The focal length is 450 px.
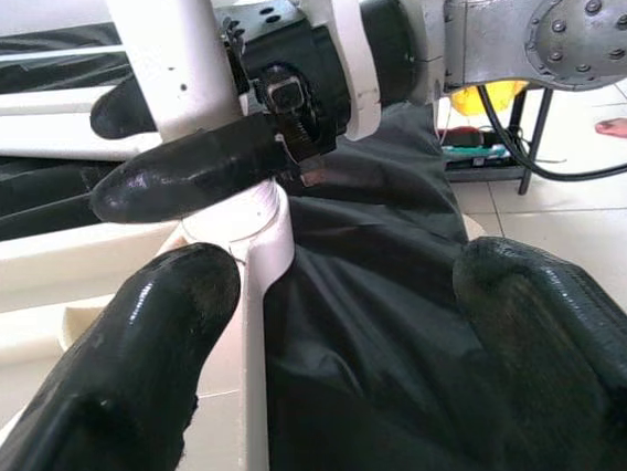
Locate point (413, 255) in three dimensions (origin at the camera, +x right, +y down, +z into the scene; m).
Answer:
(0.070, 0.014, 0.312)

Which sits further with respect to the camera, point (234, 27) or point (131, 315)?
point (234, 27)

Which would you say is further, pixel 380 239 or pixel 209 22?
pixel 380 239

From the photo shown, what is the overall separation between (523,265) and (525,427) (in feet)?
0.088

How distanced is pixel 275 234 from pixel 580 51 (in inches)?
7.29

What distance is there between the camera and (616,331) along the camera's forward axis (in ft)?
0.203

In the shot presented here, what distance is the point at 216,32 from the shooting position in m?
0.167

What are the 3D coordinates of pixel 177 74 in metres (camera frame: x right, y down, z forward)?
(-0.051, -0.060, 0.165)

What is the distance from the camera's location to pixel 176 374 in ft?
0.220

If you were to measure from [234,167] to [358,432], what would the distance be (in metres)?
0.162

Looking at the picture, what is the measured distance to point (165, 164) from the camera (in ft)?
0.510

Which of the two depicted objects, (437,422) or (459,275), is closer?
(459,275)

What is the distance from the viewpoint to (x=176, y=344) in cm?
6.9

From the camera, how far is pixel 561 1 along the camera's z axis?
16.2cm

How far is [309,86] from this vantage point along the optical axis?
0.166 m

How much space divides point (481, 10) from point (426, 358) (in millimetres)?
187

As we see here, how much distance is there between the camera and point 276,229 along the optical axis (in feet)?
0.940
